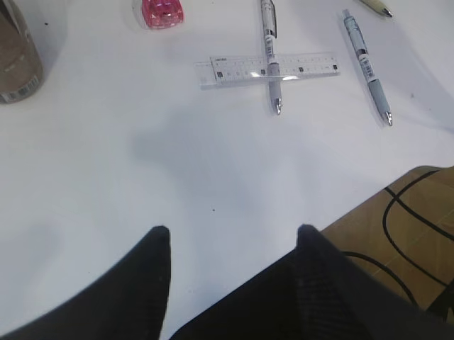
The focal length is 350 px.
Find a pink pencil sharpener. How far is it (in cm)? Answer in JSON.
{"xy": [161, 12], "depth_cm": 34.2}
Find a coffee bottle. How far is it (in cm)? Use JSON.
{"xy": [16, 57], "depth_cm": 24.5}
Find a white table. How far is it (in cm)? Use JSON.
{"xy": [142, 178], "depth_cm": 30.9}
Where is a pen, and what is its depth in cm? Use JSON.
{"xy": [269, 49], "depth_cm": 37.3}
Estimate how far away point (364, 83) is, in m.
0.410
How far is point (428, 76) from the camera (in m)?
0.442
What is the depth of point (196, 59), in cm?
35.4
